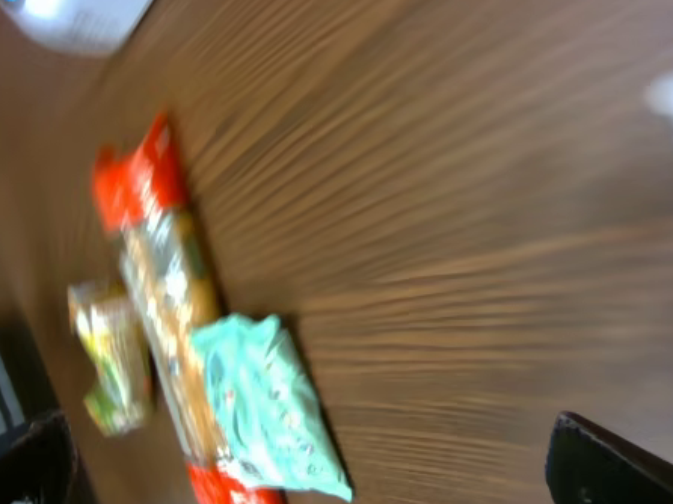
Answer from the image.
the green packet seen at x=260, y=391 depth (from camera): 30.8cm.
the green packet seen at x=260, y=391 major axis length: 12.2cm.
